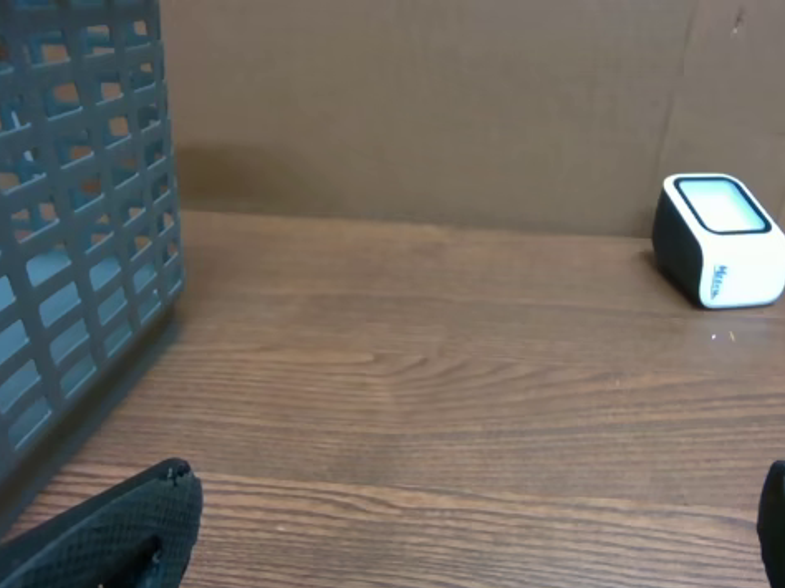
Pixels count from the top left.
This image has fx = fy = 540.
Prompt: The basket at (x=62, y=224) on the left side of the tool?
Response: Yes.

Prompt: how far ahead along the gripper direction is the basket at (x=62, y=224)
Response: 176 millimeters.

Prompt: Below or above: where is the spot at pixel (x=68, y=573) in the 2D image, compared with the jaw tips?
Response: Below.

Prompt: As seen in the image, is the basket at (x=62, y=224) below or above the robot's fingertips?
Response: Above.

